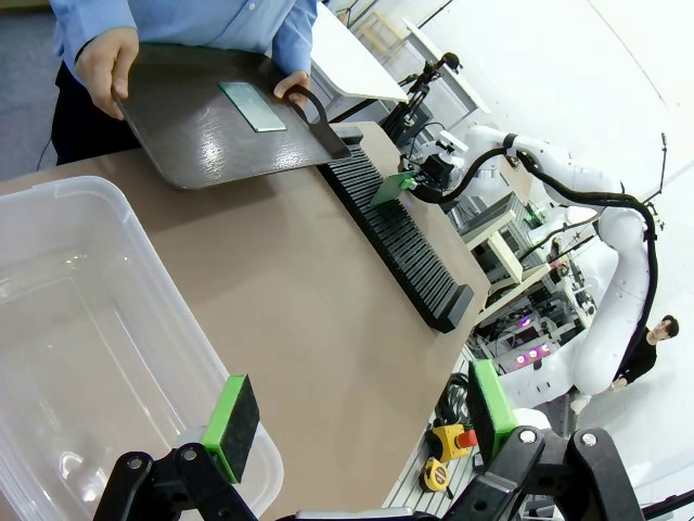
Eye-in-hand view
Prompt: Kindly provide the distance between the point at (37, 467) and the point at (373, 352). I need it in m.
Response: 0.497 m

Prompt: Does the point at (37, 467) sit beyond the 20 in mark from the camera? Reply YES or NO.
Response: NO

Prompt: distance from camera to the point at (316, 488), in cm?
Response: 41.9 cm

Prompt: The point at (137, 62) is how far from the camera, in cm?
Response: 44.7 cm

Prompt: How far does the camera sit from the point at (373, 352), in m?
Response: 0.616 m

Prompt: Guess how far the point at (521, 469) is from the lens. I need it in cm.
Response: 8.1 cm

